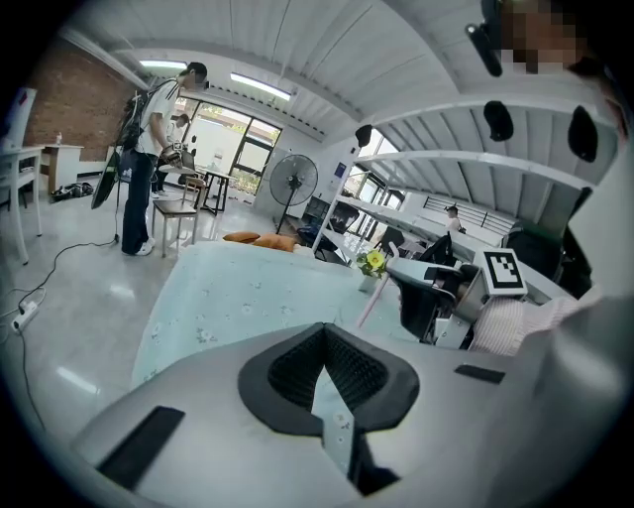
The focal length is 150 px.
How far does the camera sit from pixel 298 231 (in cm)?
201.8

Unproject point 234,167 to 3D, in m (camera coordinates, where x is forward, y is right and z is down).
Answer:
(3.630, -2.441, -2.451)

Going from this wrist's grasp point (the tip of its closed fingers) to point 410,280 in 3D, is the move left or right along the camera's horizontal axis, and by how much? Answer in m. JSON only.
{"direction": "right", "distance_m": 0.122}

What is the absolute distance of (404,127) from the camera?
101.6cm

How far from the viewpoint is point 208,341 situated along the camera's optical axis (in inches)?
6.45

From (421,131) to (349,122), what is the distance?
255.0 cm

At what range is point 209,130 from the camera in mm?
2942

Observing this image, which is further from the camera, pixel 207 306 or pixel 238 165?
pixel 238 165

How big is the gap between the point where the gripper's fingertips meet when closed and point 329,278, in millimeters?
404

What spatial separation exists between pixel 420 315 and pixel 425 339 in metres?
0.044

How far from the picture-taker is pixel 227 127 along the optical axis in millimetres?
3110

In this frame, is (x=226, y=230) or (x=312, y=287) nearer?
(x=312, y=287)

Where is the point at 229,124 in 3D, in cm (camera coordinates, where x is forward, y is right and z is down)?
(309.1, -255.1, -363.3)

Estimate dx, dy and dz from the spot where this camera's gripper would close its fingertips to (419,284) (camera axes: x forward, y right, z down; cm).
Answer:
(7.1, 13.0, -1.0)

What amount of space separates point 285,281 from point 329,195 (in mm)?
4703

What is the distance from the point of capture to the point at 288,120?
336.4cm

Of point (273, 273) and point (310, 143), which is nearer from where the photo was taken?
point (273, 273)

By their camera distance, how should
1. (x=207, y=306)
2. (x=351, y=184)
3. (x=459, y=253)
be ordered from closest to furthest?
(x=207, y=306)
(x=459, y=253)
(x=351, y=184)

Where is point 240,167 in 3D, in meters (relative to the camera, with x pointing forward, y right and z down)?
(3.687, -2.277, -2.458)

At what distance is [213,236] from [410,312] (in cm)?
238.3

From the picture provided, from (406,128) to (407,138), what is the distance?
6.28 inches

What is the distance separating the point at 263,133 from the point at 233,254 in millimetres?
4850

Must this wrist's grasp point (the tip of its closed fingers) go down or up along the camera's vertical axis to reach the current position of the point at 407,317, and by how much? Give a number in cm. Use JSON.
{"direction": "down", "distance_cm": 5.6}

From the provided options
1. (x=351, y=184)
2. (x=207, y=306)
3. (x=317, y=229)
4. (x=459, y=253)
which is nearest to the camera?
(x=207, y=306)

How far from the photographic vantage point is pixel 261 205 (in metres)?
3.886

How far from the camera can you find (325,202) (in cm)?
453.0

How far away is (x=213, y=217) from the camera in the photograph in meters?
2.409
